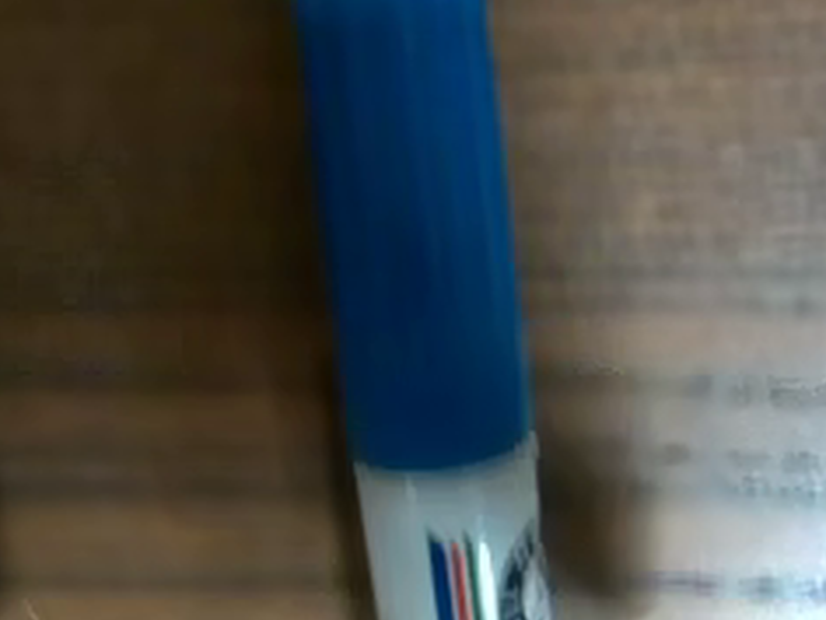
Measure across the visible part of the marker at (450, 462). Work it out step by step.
Physical size ≈ 1.4 cm
Opposite edges: (357, 474), (534, 453)
Size in pixels = √((534 - 357)² + (474 - 453)²) = 178 px
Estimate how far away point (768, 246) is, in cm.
9.8
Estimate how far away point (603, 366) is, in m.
0.102
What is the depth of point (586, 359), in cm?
10.1
